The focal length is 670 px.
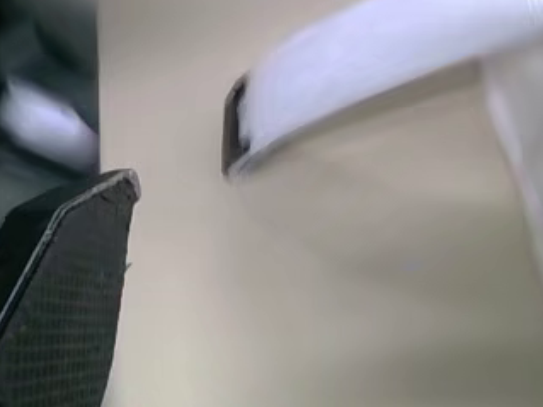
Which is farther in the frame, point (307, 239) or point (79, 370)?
point (307, 239)

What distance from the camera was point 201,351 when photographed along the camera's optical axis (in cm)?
17.1

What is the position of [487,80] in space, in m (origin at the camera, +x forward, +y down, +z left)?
(0.184, -0.035, -0.062)

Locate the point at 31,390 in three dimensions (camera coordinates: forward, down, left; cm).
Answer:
(7.0, 1.9, 2.4)

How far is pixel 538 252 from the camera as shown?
0.558ft

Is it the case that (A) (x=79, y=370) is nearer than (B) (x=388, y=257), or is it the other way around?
(A) (x=79, y=370)

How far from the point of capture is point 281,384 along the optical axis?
0.550 feet

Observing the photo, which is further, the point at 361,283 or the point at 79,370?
the point at 361,283

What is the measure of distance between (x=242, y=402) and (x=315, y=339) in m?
0.023

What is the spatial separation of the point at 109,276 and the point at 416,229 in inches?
4.07

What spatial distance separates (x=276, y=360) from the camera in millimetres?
169

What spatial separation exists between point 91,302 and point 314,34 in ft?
0.291

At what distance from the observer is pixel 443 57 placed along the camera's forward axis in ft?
0.416

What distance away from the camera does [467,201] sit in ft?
0.580

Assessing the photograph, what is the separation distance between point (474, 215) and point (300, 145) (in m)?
0.051

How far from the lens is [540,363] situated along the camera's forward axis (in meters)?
0.162

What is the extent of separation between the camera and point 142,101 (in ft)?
0.640

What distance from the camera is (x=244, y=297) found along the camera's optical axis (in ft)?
0.572

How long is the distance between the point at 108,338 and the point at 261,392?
8.4cm

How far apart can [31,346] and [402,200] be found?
126mm

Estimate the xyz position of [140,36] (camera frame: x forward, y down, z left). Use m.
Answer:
(0.204, -0.052, 0.041)
